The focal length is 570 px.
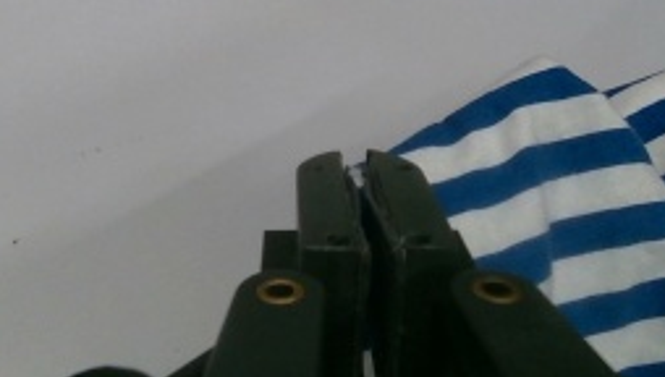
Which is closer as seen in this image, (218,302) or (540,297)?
(540,297)

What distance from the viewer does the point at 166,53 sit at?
0.268 meters

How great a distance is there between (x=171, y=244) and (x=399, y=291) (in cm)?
15.4

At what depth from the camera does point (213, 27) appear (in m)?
0.284

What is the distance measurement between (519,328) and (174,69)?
0.756 feet

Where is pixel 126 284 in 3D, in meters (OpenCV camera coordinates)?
(-0.075, 0.035, 0.205)

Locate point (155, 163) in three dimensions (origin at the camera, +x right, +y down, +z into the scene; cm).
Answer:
(-7.4, -1.0, 23.4)

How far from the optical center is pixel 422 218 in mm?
87

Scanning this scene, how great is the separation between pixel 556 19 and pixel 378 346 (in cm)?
31.2

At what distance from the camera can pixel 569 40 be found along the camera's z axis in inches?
13.24

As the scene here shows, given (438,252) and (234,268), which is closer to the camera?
(438,252)

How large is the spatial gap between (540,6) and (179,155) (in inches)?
9.50

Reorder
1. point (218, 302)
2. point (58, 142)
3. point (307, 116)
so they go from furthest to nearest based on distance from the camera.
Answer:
point (307, 116), point (58, 142), point (218, 302)

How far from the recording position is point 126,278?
20.6cm

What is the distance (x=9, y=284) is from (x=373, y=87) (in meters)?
0.182

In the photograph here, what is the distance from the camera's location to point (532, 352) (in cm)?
6.4

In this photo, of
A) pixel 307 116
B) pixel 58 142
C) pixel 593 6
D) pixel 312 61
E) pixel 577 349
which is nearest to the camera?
pixel 577 349

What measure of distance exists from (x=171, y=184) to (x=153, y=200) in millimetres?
10

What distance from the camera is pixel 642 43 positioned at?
13.74 inches

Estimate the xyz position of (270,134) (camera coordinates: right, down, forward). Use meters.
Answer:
(-0.028, -0.024, 0.255)

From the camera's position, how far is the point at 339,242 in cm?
8.2

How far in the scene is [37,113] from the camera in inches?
9.25

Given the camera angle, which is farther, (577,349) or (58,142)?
(58,142)
